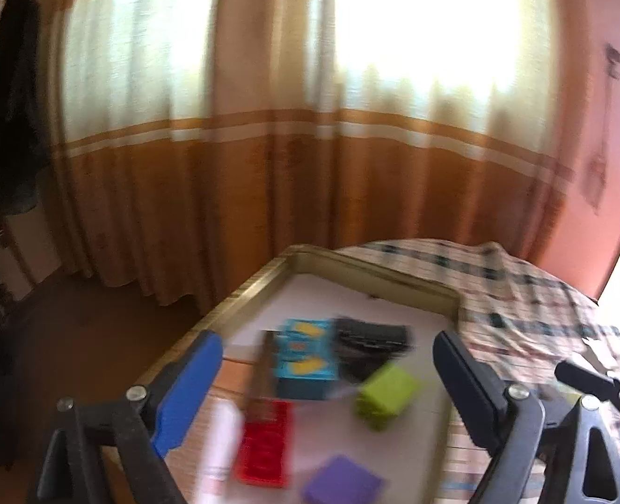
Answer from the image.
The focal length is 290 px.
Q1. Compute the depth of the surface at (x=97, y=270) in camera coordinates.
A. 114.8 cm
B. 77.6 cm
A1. A. 114.8 cm

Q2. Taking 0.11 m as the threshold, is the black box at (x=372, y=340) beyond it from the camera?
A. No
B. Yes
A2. B. Yes

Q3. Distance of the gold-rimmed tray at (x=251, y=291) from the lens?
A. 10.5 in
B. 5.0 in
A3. A. 10.5 in

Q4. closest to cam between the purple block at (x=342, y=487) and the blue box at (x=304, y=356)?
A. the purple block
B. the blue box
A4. A. the purple block

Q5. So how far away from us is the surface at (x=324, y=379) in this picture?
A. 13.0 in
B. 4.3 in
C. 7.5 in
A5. C. 7.5 in

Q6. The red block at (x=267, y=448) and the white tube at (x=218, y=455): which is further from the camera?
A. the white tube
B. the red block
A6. B. the red block

